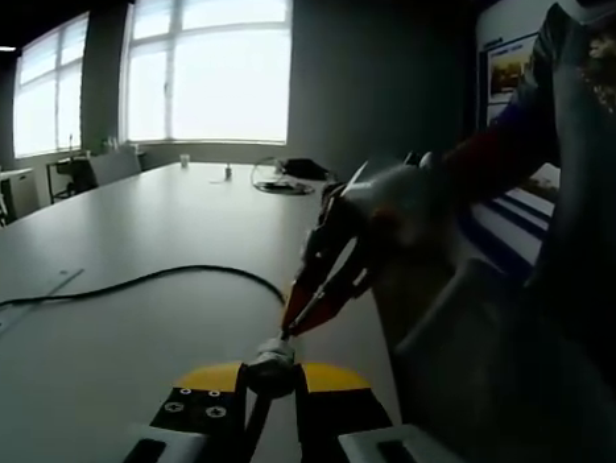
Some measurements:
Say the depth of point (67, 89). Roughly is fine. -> 2.2 m
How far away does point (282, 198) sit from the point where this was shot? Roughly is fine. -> 1.1 m
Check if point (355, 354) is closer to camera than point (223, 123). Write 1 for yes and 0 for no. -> 1
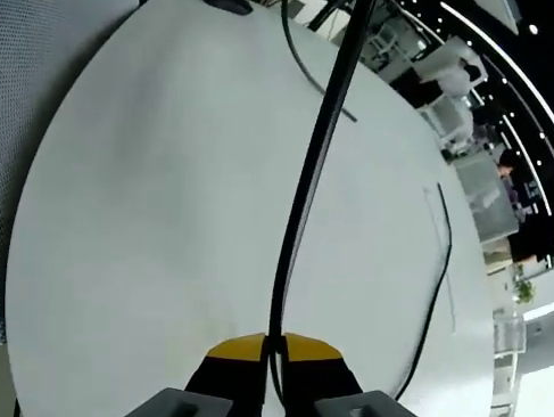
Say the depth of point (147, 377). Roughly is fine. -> 0.1 m
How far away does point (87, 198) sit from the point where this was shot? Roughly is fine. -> 0.1 m
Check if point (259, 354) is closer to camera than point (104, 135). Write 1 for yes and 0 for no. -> 1
